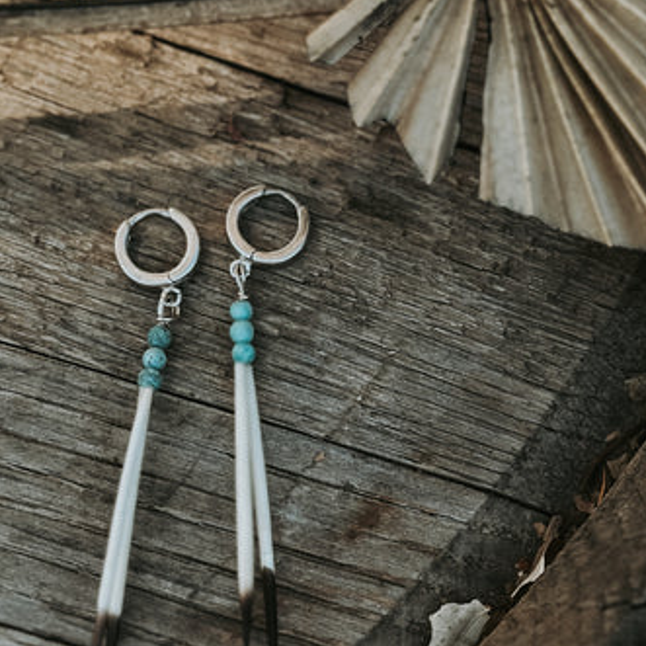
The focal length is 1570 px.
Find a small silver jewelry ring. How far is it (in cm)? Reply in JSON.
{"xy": [168, 274], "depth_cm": 23.5}
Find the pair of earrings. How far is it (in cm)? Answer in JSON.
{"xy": [244, 420], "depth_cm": 22.9}
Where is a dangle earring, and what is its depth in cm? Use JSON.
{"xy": [252, 420], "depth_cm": 22.9}
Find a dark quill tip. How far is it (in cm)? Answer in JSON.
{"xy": [270, 611], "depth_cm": 22.3}
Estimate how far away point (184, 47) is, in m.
0.242
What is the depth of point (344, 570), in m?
0.228
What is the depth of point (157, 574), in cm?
22.8
